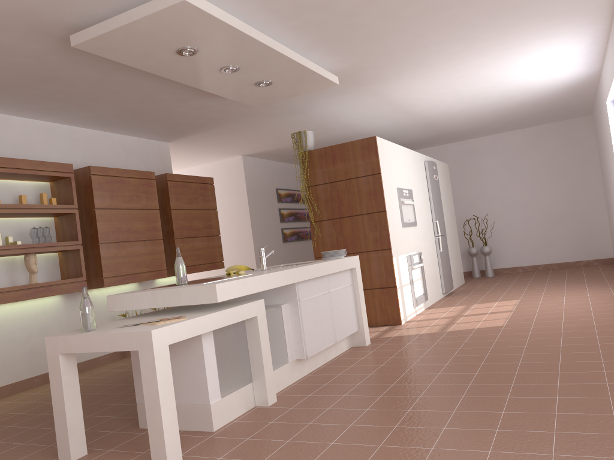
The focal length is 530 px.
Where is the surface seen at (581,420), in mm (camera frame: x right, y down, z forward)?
(1232, 855, 2388)

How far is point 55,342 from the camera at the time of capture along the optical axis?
2.74 meters

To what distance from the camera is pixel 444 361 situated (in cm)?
377

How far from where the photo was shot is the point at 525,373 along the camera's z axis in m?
3.22

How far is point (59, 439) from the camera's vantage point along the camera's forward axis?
2.75 m

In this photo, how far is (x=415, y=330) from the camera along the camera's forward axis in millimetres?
5095

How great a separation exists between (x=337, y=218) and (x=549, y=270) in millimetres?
5028

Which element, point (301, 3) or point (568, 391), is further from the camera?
point (301, 3)

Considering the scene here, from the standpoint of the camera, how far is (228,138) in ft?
23.2

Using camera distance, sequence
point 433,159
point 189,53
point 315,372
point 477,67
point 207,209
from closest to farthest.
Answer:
point 189,53
point 315,372
point 477,67
point 207,209
point 433,159

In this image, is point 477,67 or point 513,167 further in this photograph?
point 513,167

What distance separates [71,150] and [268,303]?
299 cm

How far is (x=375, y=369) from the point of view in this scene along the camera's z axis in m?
3.79

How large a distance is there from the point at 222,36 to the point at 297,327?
6.68ft

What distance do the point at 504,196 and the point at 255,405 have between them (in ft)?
24.6

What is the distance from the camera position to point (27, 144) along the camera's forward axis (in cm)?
503

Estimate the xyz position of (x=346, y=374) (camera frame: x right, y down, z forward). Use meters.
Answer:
(0.28, 1.03, 3.76)

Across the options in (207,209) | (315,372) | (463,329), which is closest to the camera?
(315,372)

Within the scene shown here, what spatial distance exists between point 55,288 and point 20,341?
0.58m

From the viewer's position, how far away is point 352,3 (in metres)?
3.53

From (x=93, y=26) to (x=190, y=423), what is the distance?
2.41 m

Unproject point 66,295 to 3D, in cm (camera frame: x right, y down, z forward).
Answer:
(-235, 64, 519)
